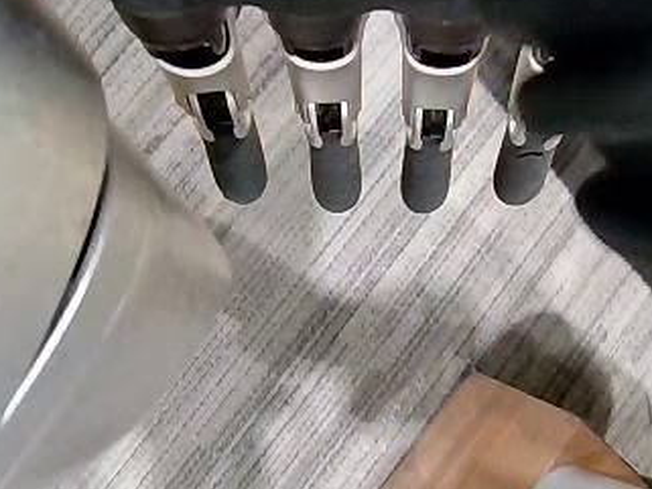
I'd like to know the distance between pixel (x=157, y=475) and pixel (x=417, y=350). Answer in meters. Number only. 0.280
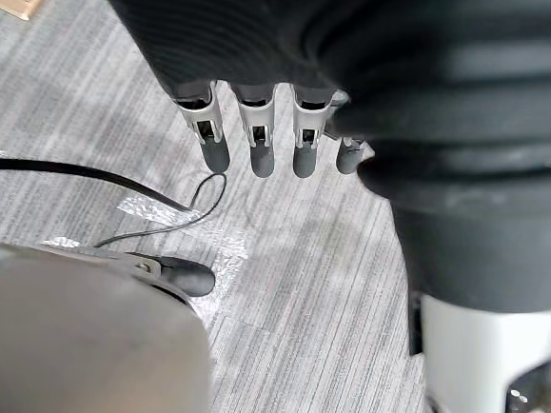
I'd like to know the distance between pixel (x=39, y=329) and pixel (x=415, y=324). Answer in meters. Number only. 0.137
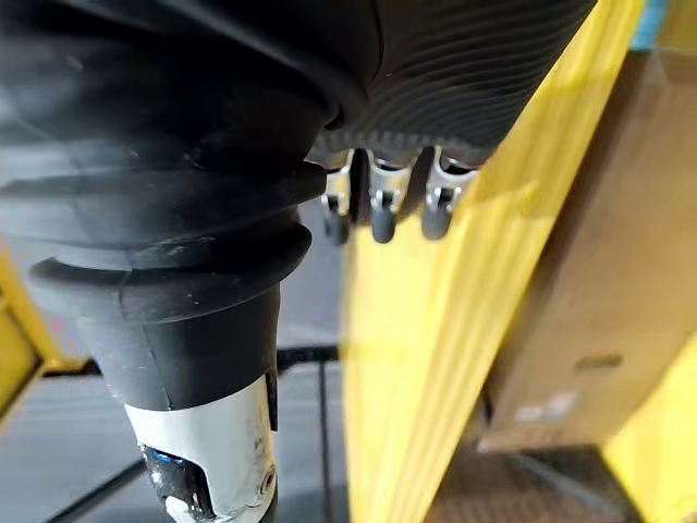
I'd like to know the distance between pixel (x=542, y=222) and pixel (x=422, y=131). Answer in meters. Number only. 0.083
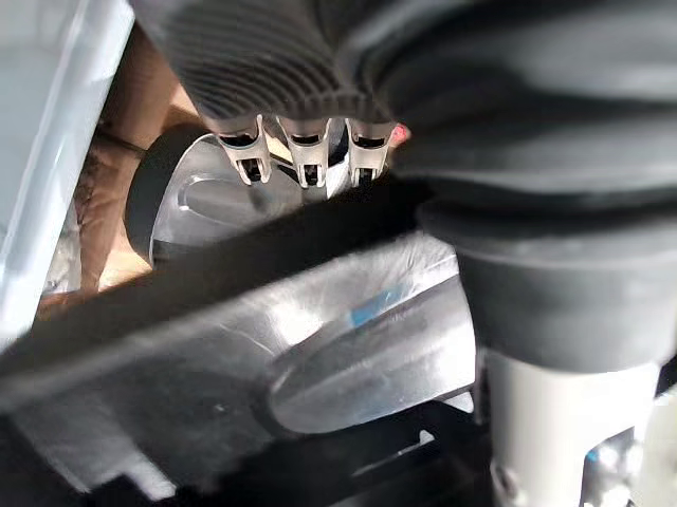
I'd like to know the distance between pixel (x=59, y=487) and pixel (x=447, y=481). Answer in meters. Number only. 0.121
